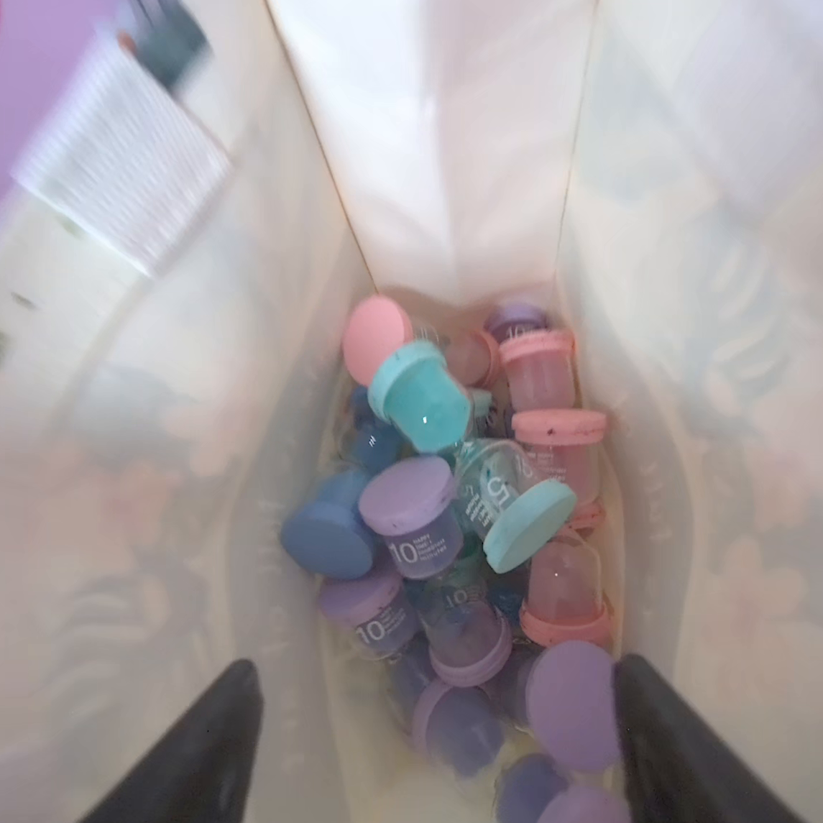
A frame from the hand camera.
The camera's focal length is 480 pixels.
the teal hourglass width (cm) = 4
depth of the open canvas bag (cm) = 20
